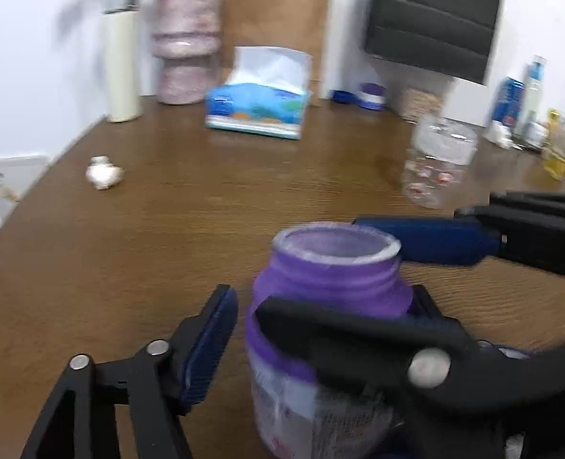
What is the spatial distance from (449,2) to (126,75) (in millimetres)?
582

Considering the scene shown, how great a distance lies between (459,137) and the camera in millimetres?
260

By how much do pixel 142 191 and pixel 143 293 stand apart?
13.1 cm

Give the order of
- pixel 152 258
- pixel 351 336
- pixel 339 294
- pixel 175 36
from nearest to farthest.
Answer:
pixel 351 336 < pixel 339 294 < pixel 152 258 < pixel 175 36

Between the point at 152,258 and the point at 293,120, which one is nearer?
the point at 152,258

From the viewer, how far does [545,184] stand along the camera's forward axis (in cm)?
40.9

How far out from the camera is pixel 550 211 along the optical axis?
81mm

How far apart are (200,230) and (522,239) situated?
0.227m

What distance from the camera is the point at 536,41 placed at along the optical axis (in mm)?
453

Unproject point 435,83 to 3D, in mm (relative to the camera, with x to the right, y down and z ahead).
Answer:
(360, -352, 578)

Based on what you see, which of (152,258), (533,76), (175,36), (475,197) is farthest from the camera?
(533,76)

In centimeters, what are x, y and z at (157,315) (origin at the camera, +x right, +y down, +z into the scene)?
(-8.5, 5.7, 18.0)

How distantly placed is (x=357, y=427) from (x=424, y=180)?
25.9 cm

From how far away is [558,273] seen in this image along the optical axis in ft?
0.224

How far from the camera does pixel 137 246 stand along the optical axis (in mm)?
225

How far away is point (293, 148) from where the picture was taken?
383 millimetres

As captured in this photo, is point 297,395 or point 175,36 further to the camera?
point 175,36

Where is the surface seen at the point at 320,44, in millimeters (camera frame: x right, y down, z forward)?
(62, -349, 477)

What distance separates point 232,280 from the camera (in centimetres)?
20.9

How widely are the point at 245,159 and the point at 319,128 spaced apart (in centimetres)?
16.4

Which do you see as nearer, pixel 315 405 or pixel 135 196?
pixel 315 405

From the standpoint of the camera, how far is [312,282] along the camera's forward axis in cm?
8.4

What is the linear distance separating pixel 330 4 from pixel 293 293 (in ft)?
1.903
